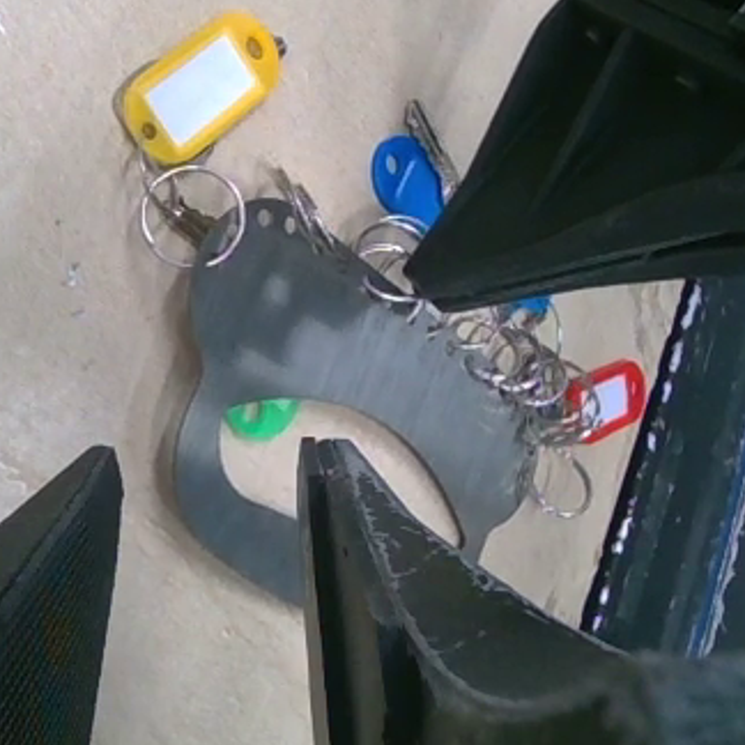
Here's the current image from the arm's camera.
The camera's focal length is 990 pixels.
Reading the picture downward from its upper edge, which comes last, the red tag @ (x=615, y=382) or the yellow tag @ (x=208, y=81)?
a: the yellow tag
b: the red tag
b: the red tag
Someone behind the camera has a finger on the yellow tag @ (x=208, y=81). Should I tell them to slide it right or left to reach the red tag @ (x=615, y=382)?
a: left
b: right
b: right
Suppose both were swapped for identical balls at the same spots. Which ball would appear larger, the yellow tag @ (x=208, y=81) or the red tag @ (x=615, y=382)?
a: the yellow tag
b: the red tag
a: the yellow tag
Taking x to grow rightward, would the offset dx = x_object - x_centre for the yellow tag @ (x=208, y=81) be positive or negative?
a: positive
b: negative
b: negative
